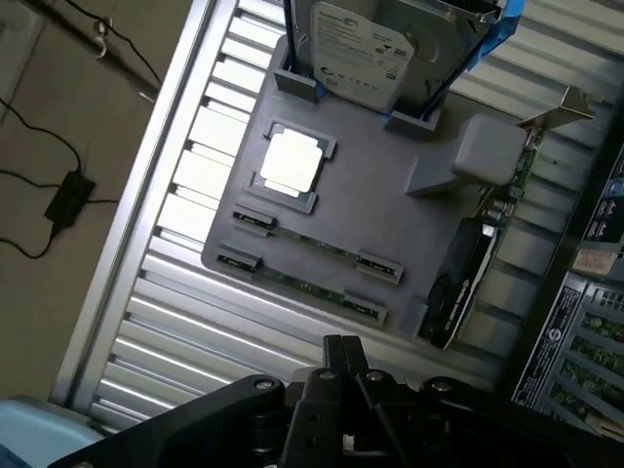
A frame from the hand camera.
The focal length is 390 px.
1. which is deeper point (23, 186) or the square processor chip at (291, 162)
Point (23, 186) is deeper.
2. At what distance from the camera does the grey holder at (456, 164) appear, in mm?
Around 186 millimetres.
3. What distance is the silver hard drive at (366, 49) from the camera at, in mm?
Approximately 225 millimetres.
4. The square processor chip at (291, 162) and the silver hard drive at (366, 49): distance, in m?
Around 0.108 metres, point to point.
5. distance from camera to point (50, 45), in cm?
Maybe 114.3 centimetres.
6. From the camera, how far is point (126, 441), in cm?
Depth: 7.7 centimetres.
